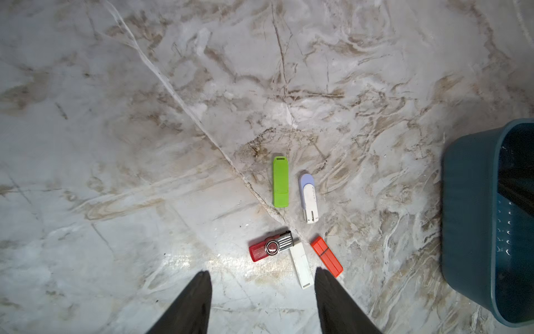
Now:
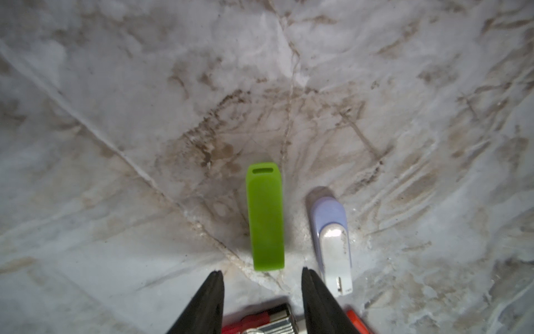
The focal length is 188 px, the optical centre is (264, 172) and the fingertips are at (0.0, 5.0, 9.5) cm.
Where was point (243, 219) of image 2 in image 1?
[269, 183]
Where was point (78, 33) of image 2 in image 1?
[213, 102]
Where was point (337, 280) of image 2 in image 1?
[311, 212]
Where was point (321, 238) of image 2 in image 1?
[303, 190]
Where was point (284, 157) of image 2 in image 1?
[288, 155]
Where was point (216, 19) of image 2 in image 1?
[265, 102]
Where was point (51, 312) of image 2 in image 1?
[160, 234]
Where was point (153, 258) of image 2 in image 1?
[224, 201]
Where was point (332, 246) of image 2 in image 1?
[308, 194]
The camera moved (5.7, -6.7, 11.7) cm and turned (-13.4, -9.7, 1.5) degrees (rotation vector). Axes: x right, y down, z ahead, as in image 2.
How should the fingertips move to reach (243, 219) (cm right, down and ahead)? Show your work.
In image 1: (269, 183)
Lens distortion: small
Without the rotation = (269, 183) rotated by (13.4, 9.7, -1.5) degrees = (301, 138)
Disparity in y = 138 - 219 = -81 px
Pixels from centre = 138 - 172 = -34 px
Depth = (focal length * move down - pixels from centre * move ahead) / disparity = (188 * (-6.7) - (-34) * 11.7) / (-81) = (-1259.6 - (-397.8)) / (-81) = -861.8 / (-81) = 10.6 cm
Right of the camera: about -1.2 cm
Down from the camera: about 2.5 cm
Offset = (right, down, depth) - fingertips = (-1.2, 2.5, 10.6) - (0.0, 5.0, 9.5) = (-1.2, -2.5, 1.1) cm
Between the fingers? no
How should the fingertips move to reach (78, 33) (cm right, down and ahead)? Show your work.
In image 1: (213, 102)
Lens distortion: small
Without the rotation = (213, 102) rotated by (13.4, 9.7, -1.5) degrees = (239, 51)
Disparity in x = 239 - 78 = 161 px
Pixels from centre = 239 - 264 = -25 px
Depth = (focal length * move right - pixels from centre * move ahead) / disparity = (188 * 5.7 - (-25) * 11.7) / 161 = (1071.6 - (-292.5)) / 161 = 1364.1 / 161 = 8.5 cm
Right of the camera: about -8.4 cm
Down from the camera: about -5.9 cm
Offset = (right, down, depth) - fingertips = (-8.4, -5.9, 8.5) - (0.0, 5.0, 9.5) = (-8.4, -10.9, -1.0) cm
Between the fingers? no
